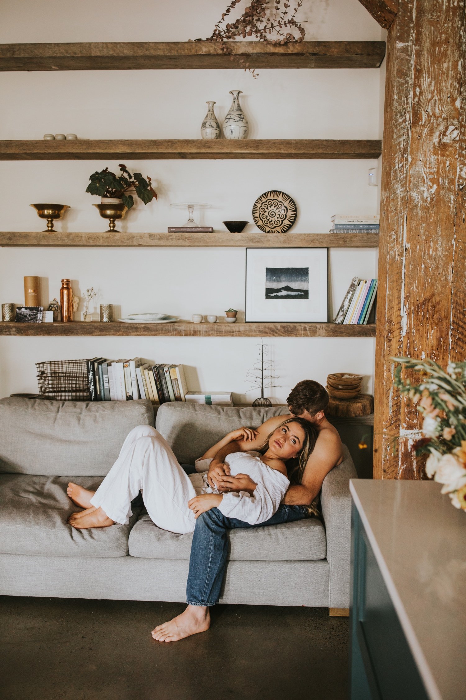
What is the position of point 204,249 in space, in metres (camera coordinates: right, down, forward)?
(-0.18, -0.64, 3.16)

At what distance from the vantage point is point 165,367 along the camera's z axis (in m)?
3.03

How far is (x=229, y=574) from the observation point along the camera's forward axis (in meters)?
2.08

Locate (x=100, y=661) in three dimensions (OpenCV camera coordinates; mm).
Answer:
(-493, 1163, 1852)

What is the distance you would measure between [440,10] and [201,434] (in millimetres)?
2072

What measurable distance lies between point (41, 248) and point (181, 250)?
910mm

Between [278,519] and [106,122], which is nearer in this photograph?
[278,519]

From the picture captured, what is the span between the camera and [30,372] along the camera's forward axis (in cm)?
329

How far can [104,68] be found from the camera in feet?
9.84

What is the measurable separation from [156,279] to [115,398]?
0.80 metres

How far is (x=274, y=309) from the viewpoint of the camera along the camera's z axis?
122 inches

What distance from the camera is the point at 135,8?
296 centimetres

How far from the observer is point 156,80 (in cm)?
304

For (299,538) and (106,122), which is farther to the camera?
(106,122)

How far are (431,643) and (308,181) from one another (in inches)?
108

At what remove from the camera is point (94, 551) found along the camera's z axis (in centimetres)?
209

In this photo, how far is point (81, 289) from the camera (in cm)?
322

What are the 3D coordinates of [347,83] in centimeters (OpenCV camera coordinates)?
(69, -161, 300)

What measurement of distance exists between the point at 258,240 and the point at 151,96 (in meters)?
1.13

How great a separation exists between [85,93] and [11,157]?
1.98ft
